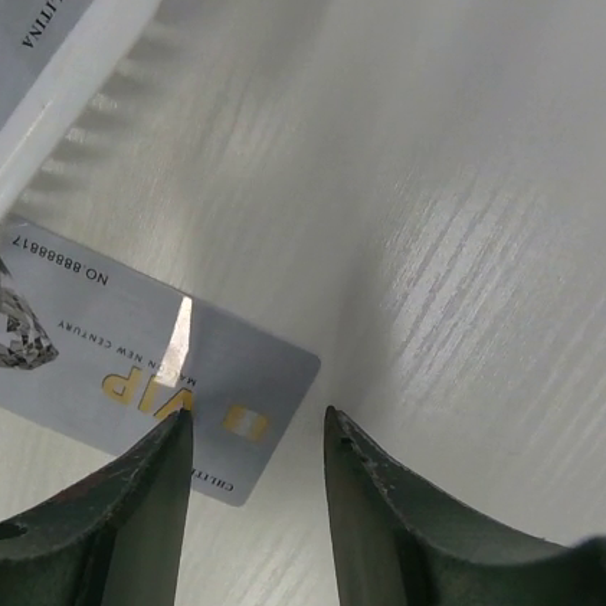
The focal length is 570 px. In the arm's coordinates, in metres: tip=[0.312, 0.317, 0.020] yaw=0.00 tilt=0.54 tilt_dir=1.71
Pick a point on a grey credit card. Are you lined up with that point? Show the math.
Grey credit card: pixel (91, 349)
Going straight down, the gripper lands at: (258, 419)
Offset right in the image ~ -0.043 m
Offset up in the image ~ 0.019 m
Image right, in the arm's axes = (cos(yaw), sin(yaw)) = (cos(0.00), sin(0.00)) = (1.000, 0.000)
Image up, in the arm's axes = (-sin(yaw), cos(yaw)) = (0.000, 1.000)
Move = offset right * image right + offset up * image up = -0.043 * (1.000, 0.000) + 0.019 * (0.000, 1.000) = (-0.043, 0.019) m
New position = tip + move = (0.312, 0.317) + (-0.043, 0.019) = (0.269, 0.336) m
Length of the move = sqrt((-0.043)**2 + 0.019**2) = 0.047 m
Lined up (within 0.02 m)? 0.047 >= 0.02, so no
